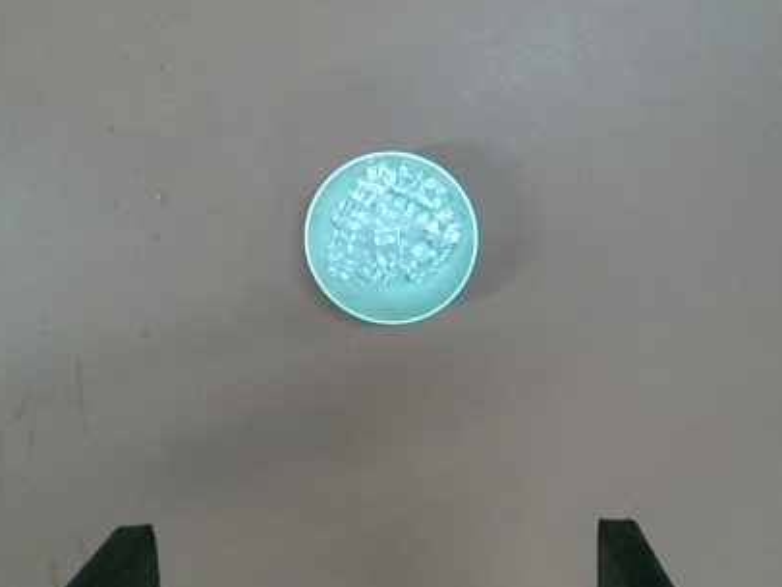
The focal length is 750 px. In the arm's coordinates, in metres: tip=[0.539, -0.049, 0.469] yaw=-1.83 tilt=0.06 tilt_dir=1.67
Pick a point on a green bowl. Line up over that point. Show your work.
Green bowl: pixel (408, 304)
Where the gripper would land: (441, 261)
Gap right in the image: about -0.027 m
Gap up in the image: about -0.034 m
Image right, in the arm's axes = (cos(yaw), sin(yaw)) = (cos(-1.83), sin(-1.83)) = (-0.256, -0.967)
Image up, in the arm's axes = (-sin(yaw), cos(yaw)) = (0.967, -0.256)
Move = gap right * image right + gap up * image up = -0.027 * (-0.256, -0.967) + (-0.034) * (0.967, -0.256) = (-0.026, 0.035) m
Goal = tip + move = (0.539, -0.049) + (-0.026, 0.035) = (0.513, -0.014) m
Distance to move = sqrt((-0.026)^2 + 0.035^2) = 0.044 m
Lined up before moving (within 0.02 m)? 0.044 >= 0.02, so no
